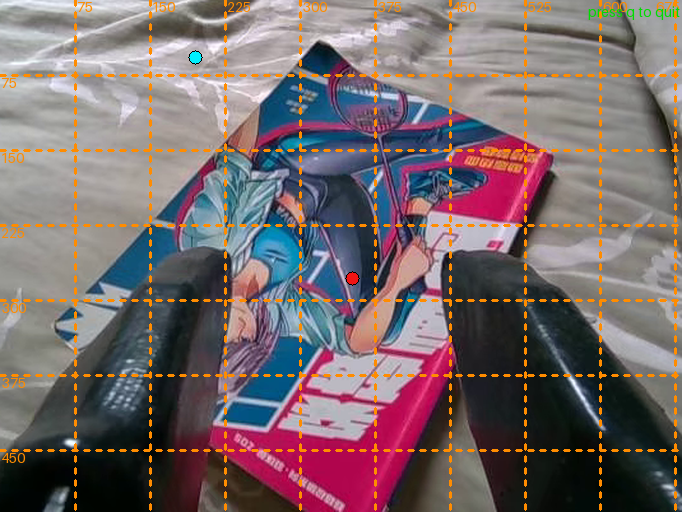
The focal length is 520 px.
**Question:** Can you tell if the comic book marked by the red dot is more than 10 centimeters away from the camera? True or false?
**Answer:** True.

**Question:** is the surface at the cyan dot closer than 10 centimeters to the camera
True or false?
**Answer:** False.

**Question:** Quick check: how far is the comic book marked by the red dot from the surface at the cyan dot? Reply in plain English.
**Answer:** The direct distance between the comic book marked by the red dot and the surface at the cyan dot works out to 19.3 centimeters.

